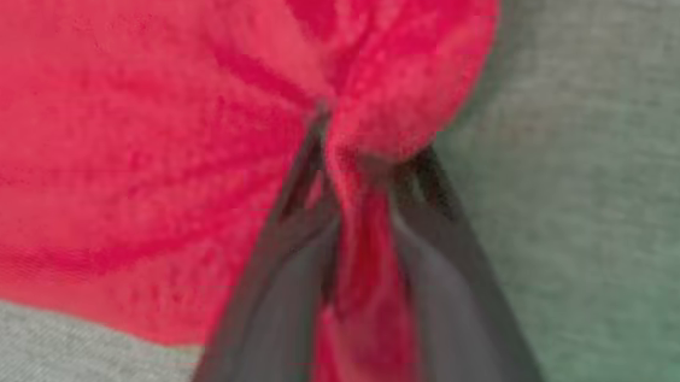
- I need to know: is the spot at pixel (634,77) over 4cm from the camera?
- Yes.
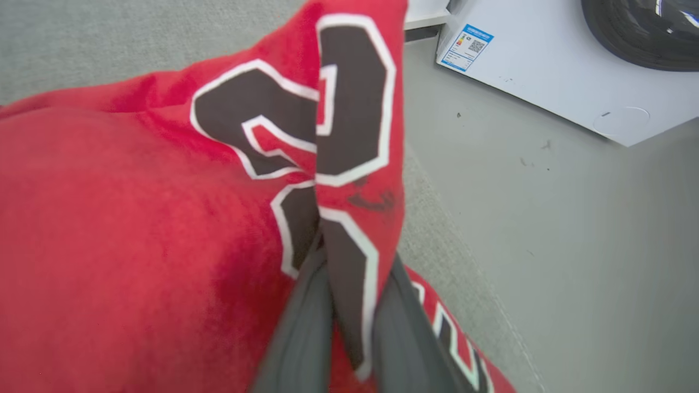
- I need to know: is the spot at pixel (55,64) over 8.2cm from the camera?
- Yes.
